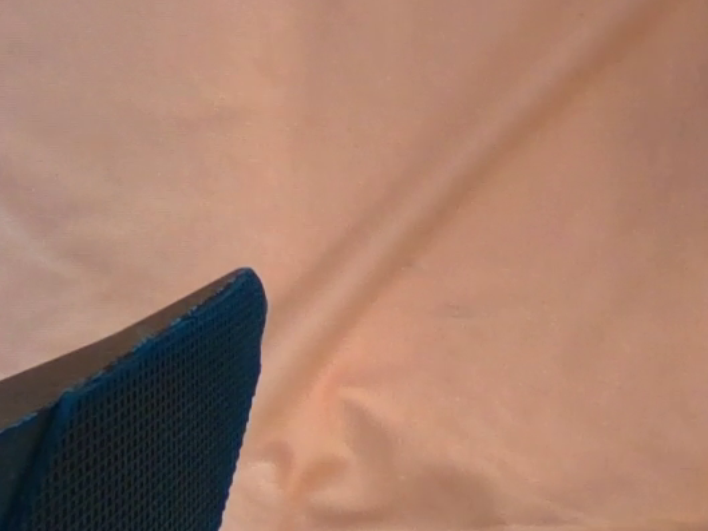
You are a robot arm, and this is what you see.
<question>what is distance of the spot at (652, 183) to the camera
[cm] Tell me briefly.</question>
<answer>From the viewpoint of this photo, the spot at (652, 183) is 25.9 centimetres away.</answer>
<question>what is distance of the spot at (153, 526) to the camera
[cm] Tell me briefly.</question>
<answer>From the viewpoint of this photo, the spot at (153, 526) is 11.5 centimetres away.</answer>
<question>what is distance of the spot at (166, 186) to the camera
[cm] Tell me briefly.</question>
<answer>From the viewpoint of this photo, the spot at (166, 186) is 32.5 centimetres away.</answer>
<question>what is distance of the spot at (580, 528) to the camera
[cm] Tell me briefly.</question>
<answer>From the viewpoint of this photo, the spot at (580, 528) is 30.4 centimetres away.</answer>
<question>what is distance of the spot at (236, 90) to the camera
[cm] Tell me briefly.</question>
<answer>From the viewpoint of this photo, the spot at (236, 90) is 30.4 centimetres away.</answer>
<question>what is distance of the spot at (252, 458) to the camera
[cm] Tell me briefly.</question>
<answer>From the viewpoint of this photo, the spot at (252, 458) is 34.7 centimetres away.</answer>
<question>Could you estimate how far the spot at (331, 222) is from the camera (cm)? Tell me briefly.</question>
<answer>The spot at (331, 222) has a depth from the camera of 30.5 centimetres.</answer>
